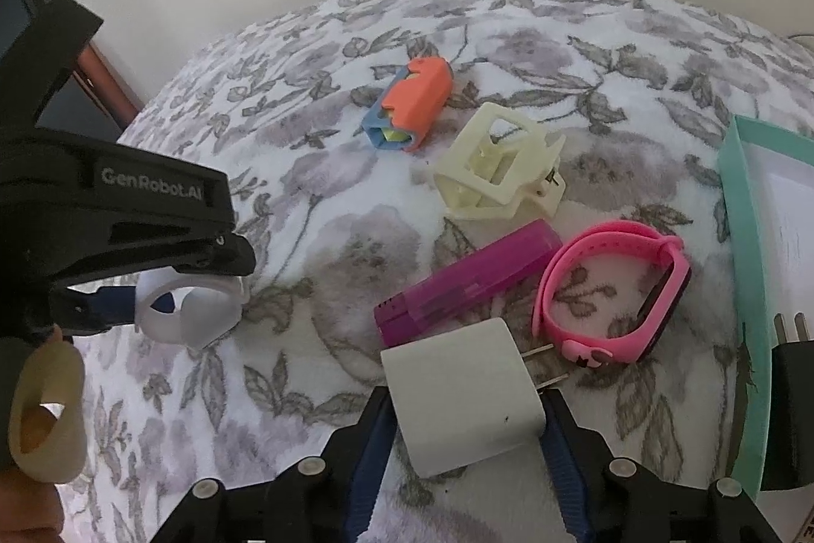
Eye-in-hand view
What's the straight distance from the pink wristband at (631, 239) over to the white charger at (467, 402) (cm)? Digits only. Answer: 9
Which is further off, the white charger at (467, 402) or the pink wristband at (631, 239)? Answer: pink wristband
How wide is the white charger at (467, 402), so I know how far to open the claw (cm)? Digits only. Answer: 4
